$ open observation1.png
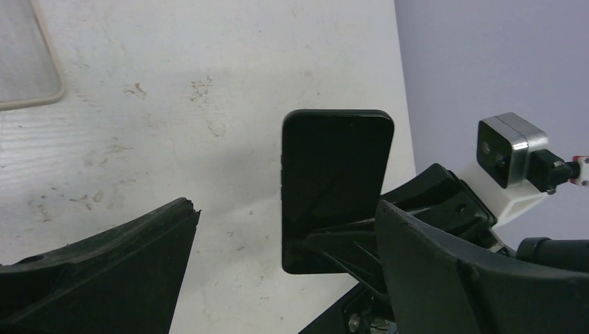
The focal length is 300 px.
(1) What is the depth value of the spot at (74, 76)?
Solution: 256 mm
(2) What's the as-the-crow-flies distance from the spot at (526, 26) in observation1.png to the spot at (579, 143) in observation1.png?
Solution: 239 mm
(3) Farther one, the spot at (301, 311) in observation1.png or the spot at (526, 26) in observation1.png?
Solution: The spot at (526, 26) in observation1.png
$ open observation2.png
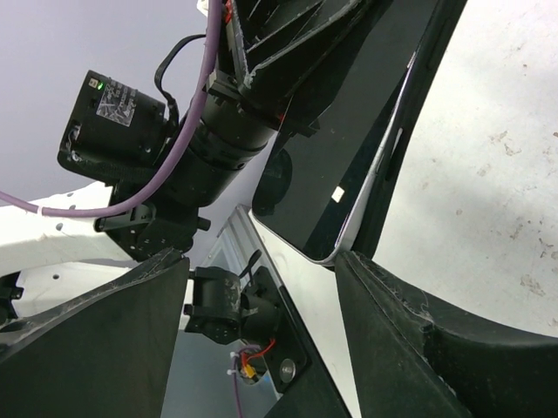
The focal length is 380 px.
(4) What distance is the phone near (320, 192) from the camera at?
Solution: 160 mm
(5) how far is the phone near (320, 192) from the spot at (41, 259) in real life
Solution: 305 mm
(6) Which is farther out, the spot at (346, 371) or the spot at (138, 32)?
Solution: The spot at (138, 32)
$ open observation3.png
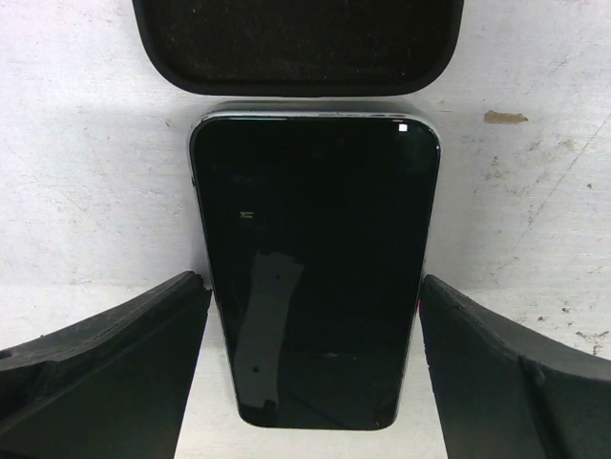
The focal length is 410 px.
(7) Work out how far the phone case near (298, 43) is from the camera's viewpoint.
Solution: 104 mm
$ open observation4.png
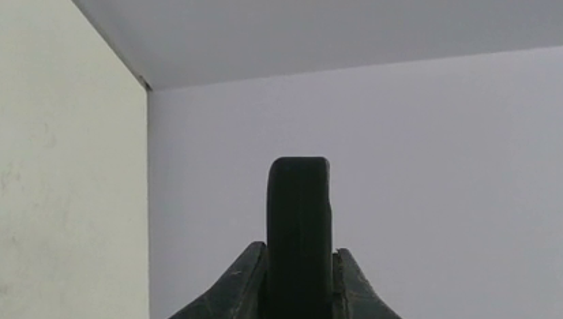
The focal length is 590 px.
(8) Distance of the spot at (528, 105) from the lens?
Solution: 881 mm
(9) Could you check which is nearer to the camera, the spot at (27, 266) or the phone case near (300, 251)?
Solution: The phone case near (300, 251)
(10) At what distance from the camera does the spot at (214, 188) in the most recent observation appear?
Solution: 901 mm
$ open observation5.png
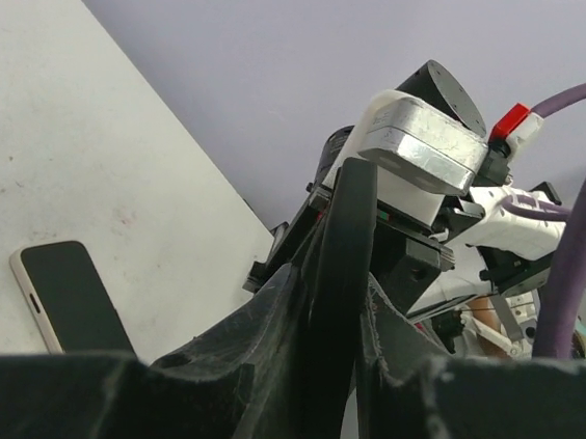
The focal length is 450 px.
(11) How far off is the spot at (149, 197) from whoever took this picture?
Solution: 622 mm
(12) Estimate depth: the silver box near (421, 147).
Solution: 170 mm
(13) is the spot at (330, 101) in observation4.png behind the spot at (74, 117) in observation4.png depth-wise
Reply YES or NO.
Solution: YES
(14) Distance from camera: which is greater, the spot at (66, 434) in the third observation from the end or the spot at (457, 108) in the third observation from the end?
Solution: The spot at (457, 108) in the third observation from the end
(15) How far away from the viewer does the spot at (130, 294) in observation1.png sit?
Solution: 91 mm
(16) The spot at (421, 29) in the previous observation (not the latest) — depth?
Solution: 835 mm
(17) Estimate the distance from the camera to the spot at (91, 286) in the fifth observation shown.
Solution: 471 mm
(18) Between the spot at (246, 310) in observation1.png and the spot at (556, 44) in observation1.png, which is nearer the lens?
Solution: The spot at (246, 310) in observation1.png
